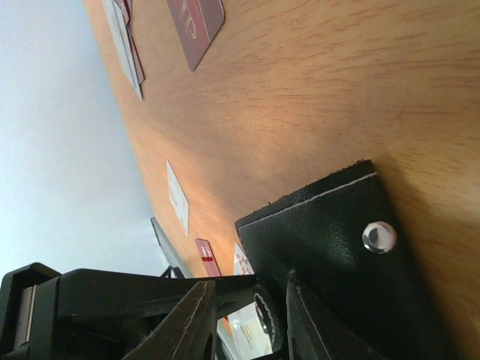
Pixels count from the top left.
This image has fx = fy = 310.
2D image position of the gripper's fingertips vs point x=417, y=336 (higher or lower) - higher
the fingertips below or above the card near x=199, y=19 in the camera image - below
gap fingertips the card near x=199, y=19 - 11.0 cm
